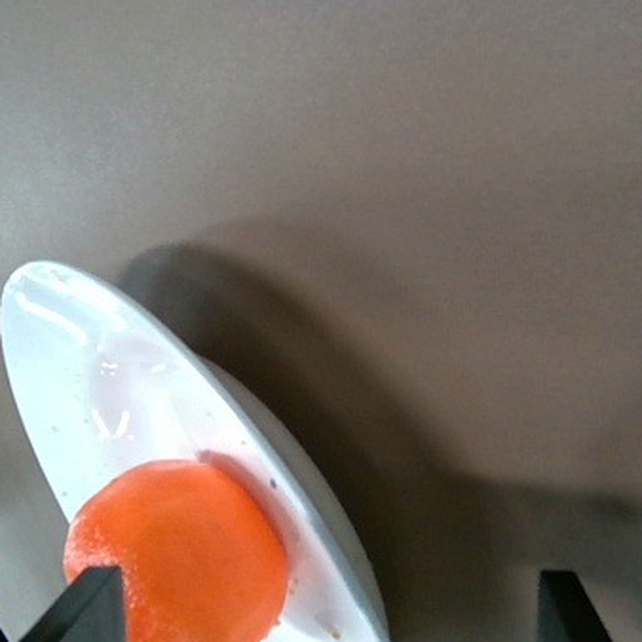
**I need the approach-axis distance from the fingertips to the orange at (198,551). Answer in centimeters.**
6.2 centimeters.

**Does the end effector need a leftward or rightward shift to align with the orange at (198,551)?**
Left.

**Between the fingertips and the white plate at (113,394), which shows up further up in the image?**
The white plate at (113,394).

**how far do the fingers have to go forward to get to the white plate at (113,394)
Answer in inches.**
5.0 inches.

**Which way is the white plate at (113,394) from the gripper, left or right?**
Left.

